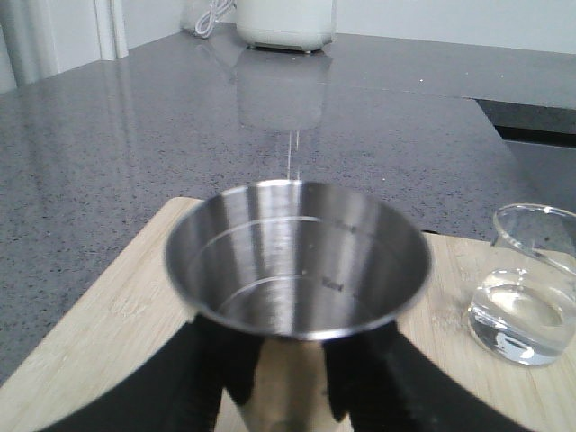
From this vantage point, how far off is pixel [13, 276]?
Roughly 26.5 centimetres from the viewpoint.
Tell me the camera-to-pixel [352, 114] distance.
58.9 centimetres.
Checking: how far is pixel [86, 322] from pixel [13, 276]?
Around 8.6 centimetres, point to point.
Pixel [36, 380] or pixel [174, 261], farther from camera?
Pixel [36, 380], by depth.
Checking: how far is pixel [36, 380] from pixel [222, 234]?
I'd say 13.3 centimetres.
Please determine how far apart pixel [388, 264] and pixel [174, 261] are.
Looks like 4.8 centimetres.
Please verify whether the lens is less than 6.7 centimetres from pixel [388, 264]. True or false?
false
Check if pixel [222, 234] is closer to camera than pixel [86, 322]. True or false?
true
